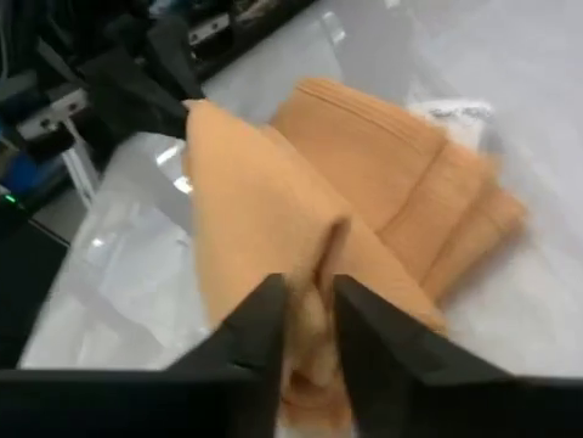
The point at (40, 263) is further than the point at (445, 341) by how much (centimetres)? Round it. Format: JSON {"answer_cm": 209}
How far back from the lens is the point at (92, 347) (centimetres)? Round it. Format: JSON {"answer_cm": 25}
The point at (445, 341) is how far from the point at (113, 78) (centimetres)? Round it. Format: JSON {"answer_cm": 24}
